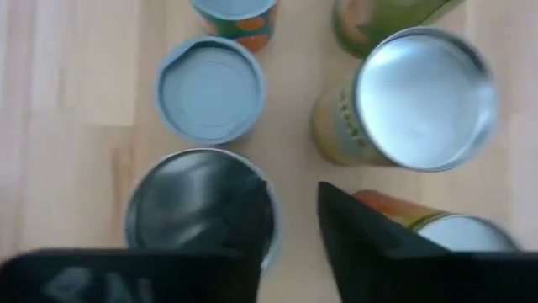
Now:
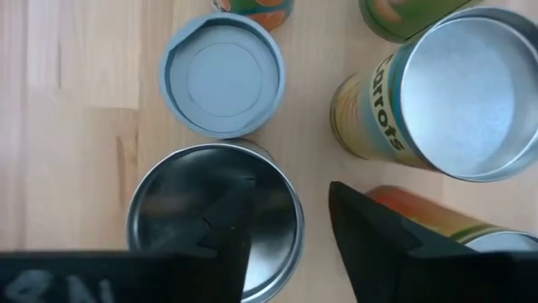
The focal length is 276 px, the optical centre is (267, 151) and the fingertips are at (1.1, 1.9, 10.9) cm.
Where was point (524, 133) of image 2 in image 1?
[469, 126]
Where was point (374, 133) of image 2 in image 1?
[343, 136]
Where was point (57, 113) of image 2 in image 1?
[57, 131]
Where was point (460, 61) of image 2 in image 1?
[410, 71]
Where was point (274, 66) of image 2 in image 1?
[253, 80]
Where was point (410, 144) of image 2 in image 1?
[371, 141]
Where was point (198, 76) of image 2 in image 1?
[188, 91]
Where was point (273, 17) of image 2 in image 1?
[255, 39]
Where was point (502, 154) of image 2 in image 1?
[453, 145]
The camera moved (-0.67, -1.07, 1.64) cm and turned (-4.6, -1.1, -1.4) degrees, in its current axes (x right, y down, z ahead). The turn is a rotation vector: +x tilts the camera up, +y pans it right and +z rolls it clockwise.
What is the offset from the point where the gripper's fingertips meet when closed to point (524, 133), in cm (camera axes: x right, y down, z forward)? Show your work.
Same point in image 1: (469, 126)
Lens distortion: small
Without the rotation = (469, 126) rotated by (4.6, 1.1, 1.4) degrees = (480, 108)
Parallax in x = 480 - 524 = -44 px
Pixels from centre = 480 - 267 = 213 px
Depth = (focal length * move right - pixels from centre * move ahead) / parallax = (276 * (-0.67) - 213 * 1.64) / (-44) = (-184.92 - 349.32) / (-44) = -534.24 / (-44) = 12.1 cm
Right of the camera = (x - centre x) * depth / focal length = (524 - 267) * 12.1 / 276 = 11.3 cm
Down from the camera = (y - centre y) * depth / focal length = (133 - 151) * 12.1 / 276 = -0.8 cm
From the fingertips = (right, down, depth) - fingertips = (11.3, -0.8, 12.1) - (1.1, 1.9, 10.9) = (10.2, -2.7, 1.2) cm
Would the fingertips close on that exact spot? no
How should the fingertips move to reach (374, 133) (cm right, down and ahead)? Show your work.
Same point in image 1: (343, 136)
Lens distortion: small
Without the rotation = (343, 136) rotated by (4.6, 1.1, 1.4) degrees = (350, 115)
Parallax in x = 350 - 374 = -24 px
Pixels from centre = 350 - 267 = 83 px
Depth = (focal length * move right - pixels from centre * move ahead) / parallax = (276 * (-0.67) - 83 * 1.64) / (-24) = (-184.92 - 136.12) / (-24) = -321.04 / (-24) = 13.4 cm
Right of the camera = (x - centre x) * depth / focal length = (374 - 267) * 13.4 / 276 = 5.2 cm
Down from the camera = (y - centre y) * depth / focal length = (133 - 151) * 13.4 / 276 = -0.9 cm
From the fingertips = (right, down, depth) - fingertips = (5.2, -0.9, 13.4) - (1.1, 1.9, 10.9) = (4.1, -2.8, 2.5) cm
Would the fingertips close on that exact spot? no
